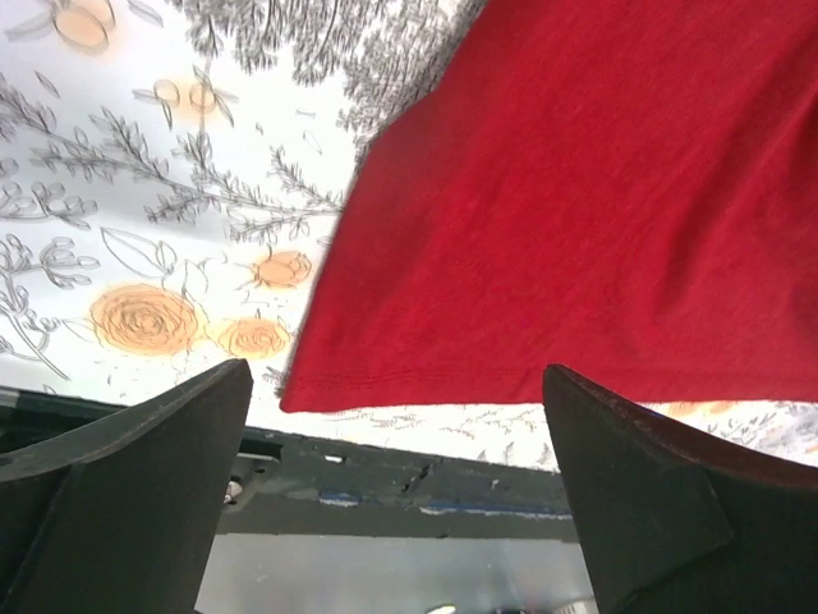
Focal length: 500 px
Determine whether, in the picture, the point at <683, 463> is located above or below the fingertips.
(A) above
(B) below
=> B
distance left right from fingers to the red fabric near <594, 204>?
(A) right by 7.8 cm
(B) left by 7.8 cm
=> A
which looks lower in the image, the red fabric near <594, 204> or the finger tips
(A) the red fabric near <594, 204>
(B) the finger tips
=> B
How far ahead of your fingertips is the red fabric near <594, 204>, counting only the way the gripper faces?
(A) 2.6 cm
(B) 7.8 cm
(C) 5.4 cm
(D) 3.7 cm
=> B
